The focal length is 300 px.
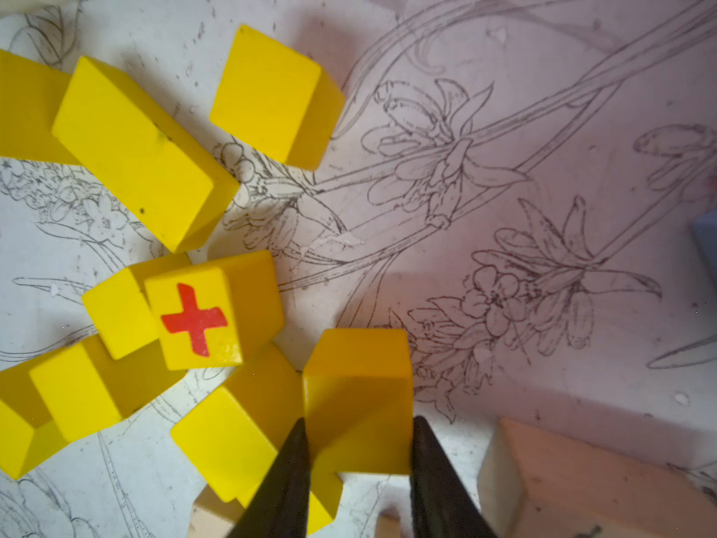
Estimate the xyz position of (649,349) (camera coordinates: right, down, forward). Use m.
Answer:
(0.091, 0.023, 0.094)

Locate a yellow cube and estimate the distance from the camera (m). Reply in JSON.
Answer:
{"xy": [356, 373], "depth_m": 0.083}

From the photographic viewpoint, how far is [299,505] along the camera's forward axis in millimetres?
79

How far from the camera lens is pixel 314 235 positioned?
10.9 cm

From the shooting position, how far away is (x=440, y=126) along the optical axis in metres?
0.09

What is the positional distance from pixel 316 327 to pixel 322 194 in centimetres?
4.6

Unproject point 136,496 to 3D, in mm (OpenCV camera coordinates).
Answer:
(-111, 107, 154)

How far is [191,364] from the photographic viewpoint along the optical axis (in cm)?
9.5

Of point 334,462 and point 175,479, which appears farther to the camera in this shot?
point 175,479

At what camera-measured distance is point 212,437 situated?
0.10 m

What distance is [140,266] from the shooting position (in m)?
0.10

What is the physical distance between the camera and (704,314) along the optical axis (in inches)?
3.53

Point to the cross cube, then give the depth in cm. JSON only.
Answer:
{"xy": [196, 321], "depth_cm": 9.1}

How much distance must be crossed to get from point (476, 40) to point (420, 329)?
0.09 metres

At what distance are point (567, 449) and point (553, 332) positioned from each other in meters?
0.04

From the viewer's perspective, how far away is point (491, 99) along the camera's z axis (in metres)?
0.09

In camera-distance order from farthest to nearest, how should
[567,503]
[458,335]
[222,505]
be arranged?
[222,505] → [458,335] → [567,503]

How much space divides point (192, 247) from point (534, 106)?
0.402 feet

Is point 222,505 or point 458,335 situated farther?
point 222,505
